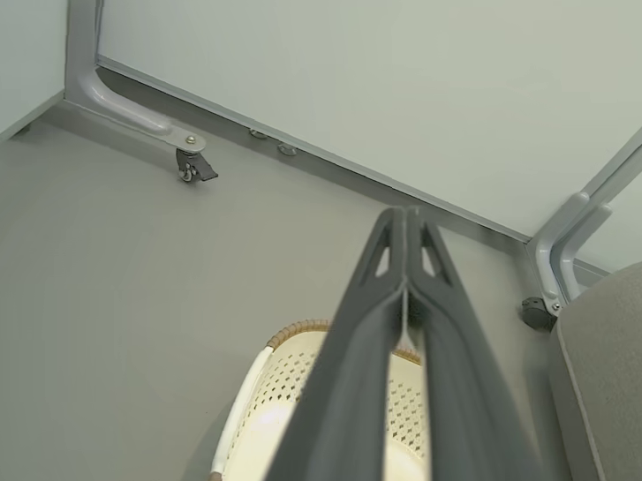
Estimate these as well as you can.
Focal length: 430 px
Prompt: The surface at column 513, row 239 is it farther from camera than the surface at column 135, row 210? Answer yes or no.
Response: yes

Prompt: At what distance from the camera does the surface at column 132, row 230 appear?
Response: 66.9 centimetres

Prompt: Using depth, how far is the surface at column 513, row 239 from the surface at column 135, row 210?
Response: 82.8 centimetres

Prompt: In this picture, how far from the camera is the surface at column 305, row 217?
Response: 81.0 centimetres

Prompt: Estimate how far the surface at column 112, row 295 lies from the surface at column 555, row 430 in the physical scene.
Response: 70.4 centimetres

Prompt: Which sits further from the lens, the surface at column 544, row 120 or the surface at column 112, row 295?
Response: the surface at column 544, row 120

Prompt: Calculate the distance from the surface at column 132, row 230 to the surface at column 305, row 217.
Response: 28.1 centimetres

